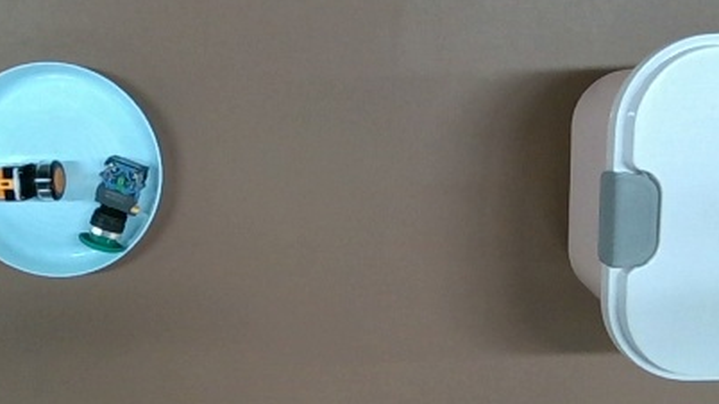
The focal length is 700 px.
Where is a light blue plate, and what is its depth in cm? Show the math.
Position in the image: (40, 111)
Edges: (53, 63), (53, 276)
Size in the image = 276 - 63 = 213 px
Physical size ≈ 18.3 cm
Depth = focal length × physical size / size in the image = 700 × 18.3 / 213 = 60.1 cm
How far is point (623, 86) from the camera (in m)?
0.45
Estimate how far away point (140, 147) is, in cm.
59.9
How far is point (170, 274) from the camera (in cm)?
61.9
